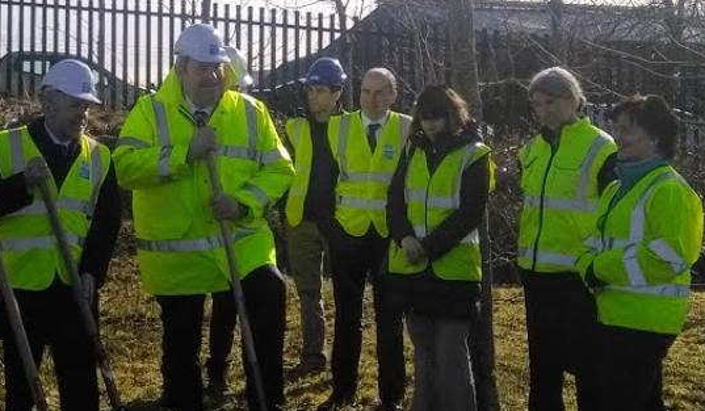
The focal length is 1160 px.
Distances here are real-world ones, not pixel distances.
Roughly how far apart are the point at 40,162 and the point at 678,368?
17.9 ft

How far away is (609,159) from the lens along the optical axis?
588 centimetres

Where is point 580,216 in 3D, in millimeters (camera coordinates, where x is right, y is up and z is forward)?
(1107, -45, 5961)

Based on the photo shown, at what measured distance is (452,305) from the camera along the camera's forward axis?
6139 mm

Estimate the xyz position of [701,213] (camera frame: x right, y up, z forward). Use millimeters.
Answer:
(1460, -25, 5209)

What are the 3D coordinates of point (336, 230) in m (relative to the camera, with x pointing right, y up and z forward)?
(-0.10, -0.15, 7.19)

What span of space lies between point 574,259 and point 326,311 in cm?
403

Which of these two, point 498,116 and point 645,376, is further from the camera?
point 498,116

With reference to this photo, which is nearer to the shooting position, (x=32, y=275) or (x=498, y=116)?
(x=32, y=275)

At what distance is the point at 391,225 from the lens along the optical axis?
250 inches

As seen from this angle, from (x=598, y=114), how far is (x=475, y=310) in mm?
9326

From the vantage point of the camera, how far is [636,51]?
1342 centimetres

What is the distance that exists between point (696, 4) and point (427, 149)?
149 inches

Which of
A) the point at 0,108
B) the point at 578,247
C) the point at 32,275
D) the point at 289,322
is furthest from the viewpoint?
the point at 0,108

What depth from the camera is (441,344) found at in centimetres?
616

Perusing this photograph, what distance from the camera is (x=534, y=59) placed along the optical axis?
1598cm

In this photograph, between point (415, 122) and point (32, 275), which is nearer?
point (32, 275)

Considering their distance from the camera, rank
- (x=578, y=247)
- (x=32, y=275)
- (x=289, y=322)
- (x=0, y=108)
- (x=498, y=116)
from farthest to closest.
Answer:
(x=498, y=116)
(x=0, y=108)
(x=289, y=322)
(x=578, y=247)
(x=32, y=275)

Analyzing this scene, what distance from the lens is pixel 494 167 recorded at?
651 centimetres

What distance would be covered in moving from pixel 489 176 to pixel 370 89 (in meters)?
1.39

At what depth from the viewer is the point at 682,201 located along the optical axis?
5.08 m

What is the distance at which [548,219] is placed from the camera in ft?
19.8

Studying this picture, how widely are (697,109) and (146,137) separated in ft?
36.9
